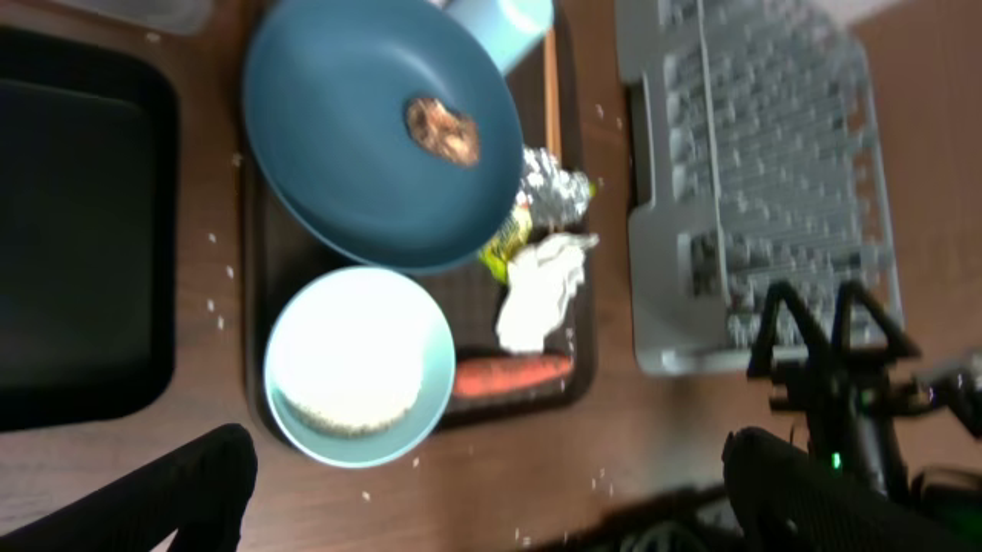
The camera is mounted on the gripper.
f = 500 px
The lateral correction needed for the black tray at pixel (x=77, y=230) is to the left.
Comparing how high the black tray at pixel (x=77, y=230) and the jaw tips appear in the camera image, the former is higher.
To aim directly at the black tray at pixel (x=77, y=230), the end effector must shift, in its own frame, down.
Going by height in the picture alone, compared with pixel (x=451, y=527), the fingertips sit higher.
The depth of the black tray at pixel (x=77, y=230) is 0.264 m.
